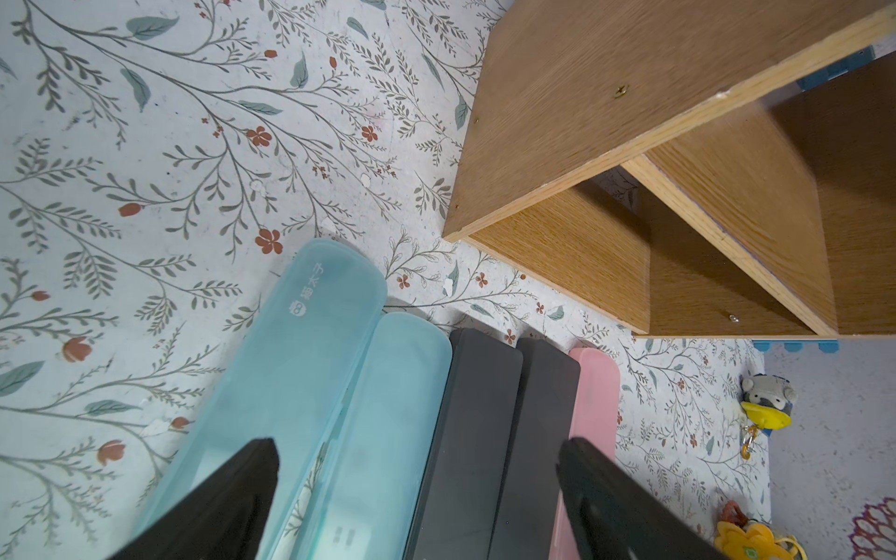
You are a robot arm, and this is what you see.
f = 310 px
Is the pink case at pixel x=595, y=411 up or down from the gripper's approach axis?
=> down
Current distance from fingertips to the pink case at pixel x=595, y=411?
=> 13.0 inches
